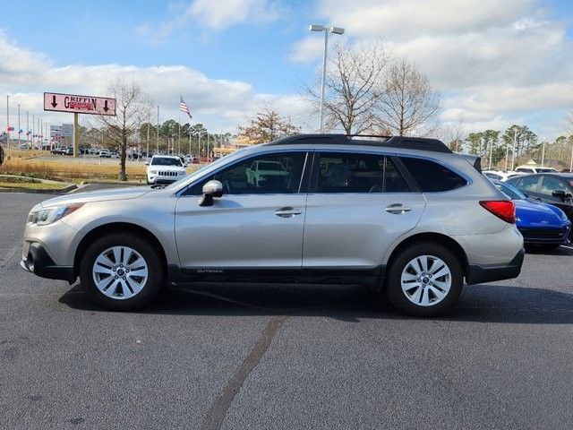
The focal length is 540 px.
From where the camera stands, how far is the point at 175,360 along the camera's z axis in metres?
4.25

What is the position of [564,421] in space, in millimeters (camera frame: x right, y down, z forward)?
(1774, 1317, 3443)

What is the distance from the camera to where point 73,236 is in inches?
209

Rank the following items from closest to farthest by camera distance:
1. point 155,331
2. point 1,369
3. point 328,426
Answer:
1. point 328,426
2. point 1,369
3. point 155,331

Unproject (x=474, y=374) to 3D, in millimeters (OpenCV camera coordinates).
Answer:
(1448, 1233, 4164)

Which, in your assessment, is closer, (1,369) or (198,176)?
(1,369)

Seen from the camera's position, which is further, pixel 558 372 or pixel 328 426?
pixel 558 372

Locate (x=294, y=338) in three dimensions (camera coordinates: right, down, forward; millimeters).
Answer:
(68, 1105, 4844)

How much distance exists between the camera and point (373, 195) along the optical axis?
5.51 metres

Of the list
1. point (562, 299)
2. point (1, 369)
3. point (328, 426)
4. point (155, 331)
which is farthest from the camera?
point (562, 299)

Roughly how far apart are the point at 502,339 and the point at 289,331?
6.50ft

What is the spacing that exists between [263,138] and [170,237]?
2896cm

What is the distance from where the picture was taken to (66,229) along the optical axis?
532 cm

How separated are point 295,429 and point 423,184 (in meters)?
3.19

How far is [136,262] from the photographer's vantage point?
5383 millimetres

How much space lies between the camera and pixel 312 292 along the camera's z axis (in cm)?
661

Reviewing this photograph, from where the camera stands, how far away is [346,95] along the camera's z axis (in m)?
25.0

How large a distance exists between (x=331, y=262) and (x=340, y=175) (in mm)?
898

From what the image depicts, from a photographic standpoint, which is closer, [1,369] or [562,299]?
[1,369]

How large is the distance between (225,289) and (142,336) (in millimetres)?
1865

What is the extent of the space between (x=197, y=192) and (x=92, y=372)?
2075mm

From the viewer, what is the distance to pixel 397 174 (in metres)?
5.62

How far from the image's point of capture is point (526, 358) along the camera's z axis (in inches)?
179
